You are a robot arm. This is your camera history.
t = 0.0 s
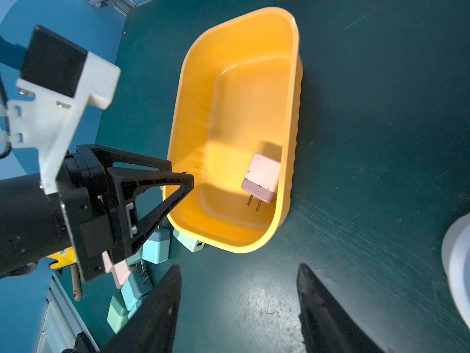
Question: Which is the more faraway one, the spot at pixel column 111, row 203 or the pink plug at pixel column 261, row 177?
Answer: the pink plug at pixel column 261, row 177

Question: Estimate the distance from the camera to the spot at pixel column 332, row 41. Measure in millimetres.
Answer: 233 millimetres

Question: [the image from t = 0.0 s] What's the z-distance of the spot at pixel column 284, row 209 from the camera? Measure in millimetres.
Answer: 198 millimetres

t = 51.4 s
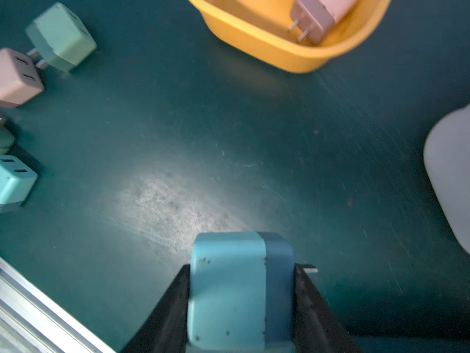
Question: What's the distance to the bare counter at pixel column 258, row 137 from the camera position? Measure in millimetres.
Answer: 212 millimetres

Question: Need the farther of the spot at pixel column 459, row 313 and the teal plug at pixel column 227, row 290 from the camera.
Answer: the spot at pixel column 459, row 313

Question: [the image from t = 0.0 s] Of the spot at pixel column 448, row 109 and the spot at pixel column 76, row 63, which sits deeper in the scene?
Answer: the spot at pixel column 448, row 109

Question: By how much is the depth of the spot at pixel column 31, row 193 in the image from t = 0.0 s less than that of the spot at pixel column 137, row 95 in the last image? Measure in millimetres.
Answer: 96 millimetres

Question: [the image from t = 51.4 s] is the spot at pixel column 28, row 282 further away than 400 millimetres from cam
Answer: nope

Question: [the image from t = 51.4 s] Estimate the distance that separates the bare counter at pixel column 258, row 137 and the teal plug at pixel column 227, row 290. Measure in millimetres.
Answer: 154 millimetres

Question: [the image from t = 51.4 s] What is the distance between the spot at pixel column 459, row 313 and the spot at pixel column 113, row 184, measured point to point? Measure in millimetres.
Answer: 392 millimetres

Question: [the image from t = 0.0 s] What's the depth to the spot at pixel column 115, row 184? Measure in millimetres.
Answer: 135 millimetres

